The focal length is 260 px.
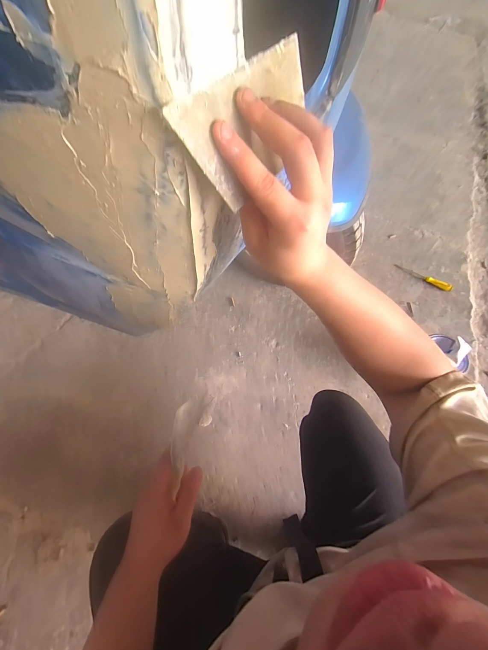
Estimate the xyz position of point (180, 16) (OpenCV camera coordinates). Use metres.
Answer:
(-0.030, -0.148, 0.124)

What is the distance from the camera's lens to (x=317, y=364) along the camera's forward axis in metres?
1.021

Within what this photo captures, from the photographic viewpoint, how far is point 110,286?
364 mm

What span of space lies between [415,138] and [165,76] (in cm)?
213.6

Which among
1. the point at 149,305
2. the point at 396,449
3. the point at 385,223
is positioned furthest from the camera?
the point at 385,223

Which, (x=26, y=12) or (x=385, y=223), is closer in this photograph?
(x=26, y=12)

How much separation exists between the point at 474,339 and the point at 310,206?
1.280 meters

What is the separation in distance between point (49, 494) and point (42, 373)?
41.7 centimetres

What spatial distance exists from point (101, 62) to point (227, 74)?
7.5 cm

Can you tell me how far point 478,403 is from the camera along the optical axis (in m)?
0.303

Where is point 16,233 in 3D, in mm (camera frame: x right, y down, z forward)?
(-278, -111, 314)

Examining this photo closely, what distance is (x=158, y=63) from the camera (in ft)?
0.429

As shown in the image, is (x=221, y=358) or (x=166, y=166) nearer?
(x=166, y=166)

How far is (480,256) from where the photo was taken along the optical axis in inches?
49.10

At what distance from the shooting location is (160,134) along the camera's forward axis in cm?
16.0

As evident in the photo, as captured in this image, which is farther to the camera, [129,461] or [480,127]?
[480,127]

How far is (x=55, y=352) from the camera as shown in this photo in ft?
3.372

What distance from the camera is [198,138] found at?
0.533ft

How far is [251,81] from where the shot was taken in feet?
0.588

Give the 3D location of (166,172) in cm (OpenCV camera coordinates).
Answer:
(-5.4, -10.7, 18.1)

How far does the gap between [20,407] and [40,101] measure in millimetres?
1135

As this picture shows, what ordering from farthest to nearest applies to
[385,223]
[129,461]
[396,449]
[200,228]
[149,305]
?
[385,223]
[129,461]
[149,305]
[396,449]
[200,228]

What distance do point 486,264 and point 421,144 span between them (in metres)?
0.900
